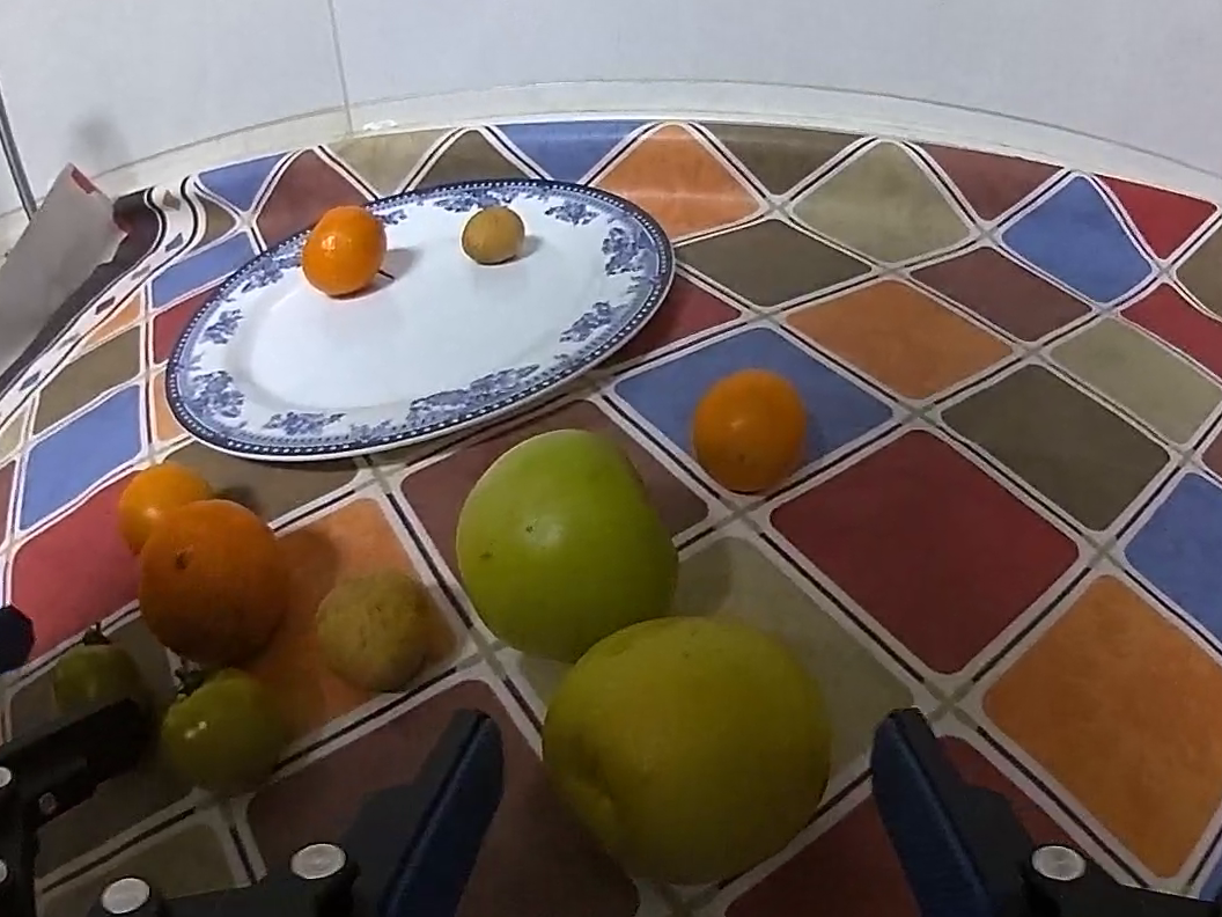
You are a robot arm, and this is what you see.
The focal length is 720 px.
Operator: If this image were rotated a full 360 degrees, on which side of the large yellow-green fruit near (686, 735) would the tiny orange near (345, 250) be, left or right?
A. right
B. left
Robot: B. left
Operator: Looking from the camera, should the label 'the tiny orange near (345, 250) is on the right of the orange fruit near (750, 417)' be rejected?
A. yes
B. no
Robot: A. yes
Operator: If pixel size alone were used to judge real size, would that method overestimate or underestimate the large yellow-green fruit near (686, 735) relative to the orange fruit near (750, 417)?
A. underestimate
B. overestimate
Robot: B. overestimate
Operator: Which of the large yellow-green fruit near (686, 735) or the tiny orange near (345, 250) could the wrist camera touch with a longer straight move?
A. the tiny orange
B. the large yellow-green fruit
Robot: A. the tiny orange
Operator: Suppose the image is rotated 180 degrees. Which of the orange fruit near (750, 417) or the large yellow-green fruit near (686, 735) would end up nearer the top edge?
A. the orange fruit
B. the large yellow-green fruit
Robot: B. the large yellow-green fruit
